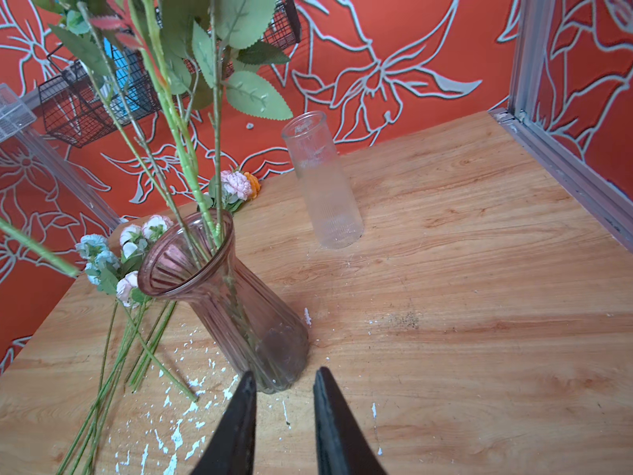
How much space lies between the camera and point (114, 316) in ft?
1.698

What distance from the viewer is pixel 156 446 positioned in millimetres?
337

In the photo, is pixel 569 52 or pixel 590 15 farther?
pixel 569 52

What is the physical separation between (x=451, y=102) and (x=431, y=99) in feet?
0.141

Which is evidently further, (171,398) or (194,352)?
(194,352)

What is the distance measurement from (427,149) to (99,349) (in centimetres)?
76.6

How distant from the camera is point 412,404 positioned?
0.294 metres

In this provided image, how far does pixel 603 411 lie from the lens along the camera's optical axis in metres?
0.257

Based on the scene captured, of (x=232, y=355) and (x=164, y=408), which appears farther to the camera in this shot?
(x=164, y=408)

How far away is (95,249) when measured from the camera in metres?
0.627

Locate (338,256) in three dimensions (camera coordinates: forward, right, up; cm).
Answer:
(45.9, 3.4, -2.9)

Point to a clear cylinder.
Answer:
(327, 185)

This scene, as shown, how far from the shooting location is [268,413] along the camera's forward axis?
326 millimetres

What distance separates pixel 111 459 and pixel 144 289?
309 millimetres

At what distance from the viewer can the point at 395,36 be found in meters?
0.536

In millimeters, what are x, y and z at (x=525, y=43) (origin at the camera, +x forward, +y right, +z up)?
(527, 380, 335)

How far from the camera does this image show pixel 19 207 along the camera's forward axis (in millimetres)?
641
